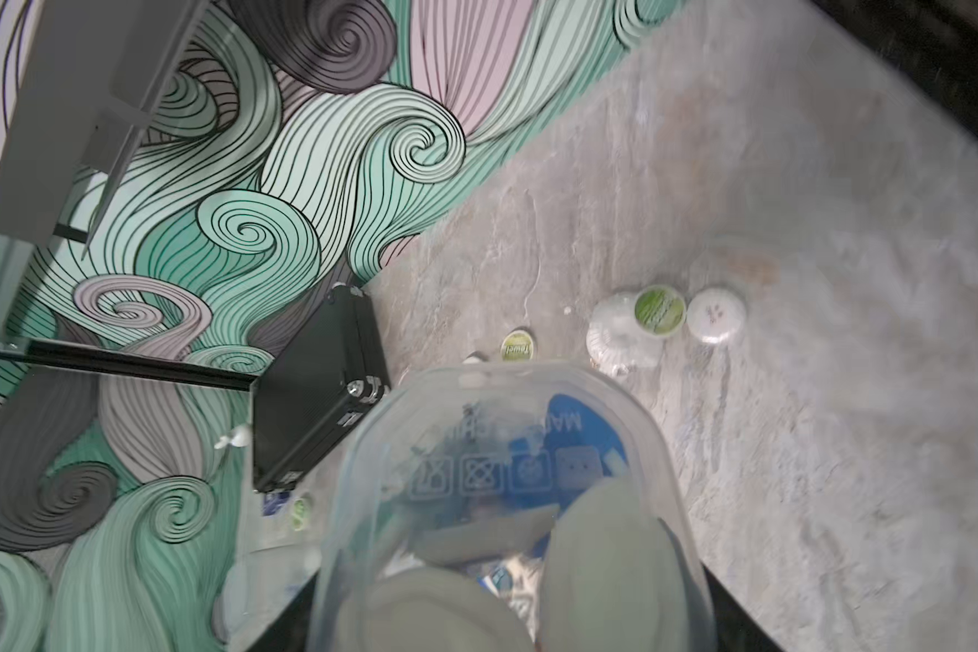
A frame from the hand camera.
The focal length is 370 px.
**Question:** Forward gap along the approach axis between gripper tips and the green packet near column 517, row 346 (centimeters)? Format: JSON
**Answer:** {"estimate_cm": 32.4}

